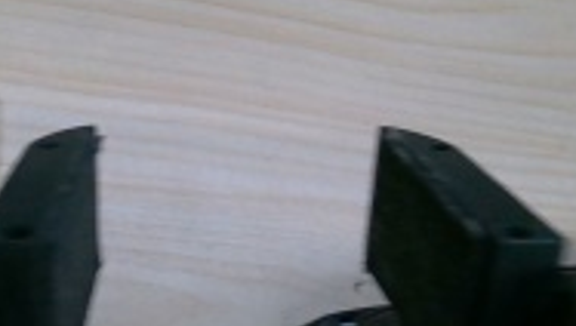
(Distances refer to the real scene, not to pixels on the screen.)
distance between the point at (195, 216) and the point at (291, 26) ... 3.0in
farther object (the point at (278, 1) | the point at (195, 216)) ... The point at (278, 1)
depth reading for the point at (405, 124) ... 8.6in
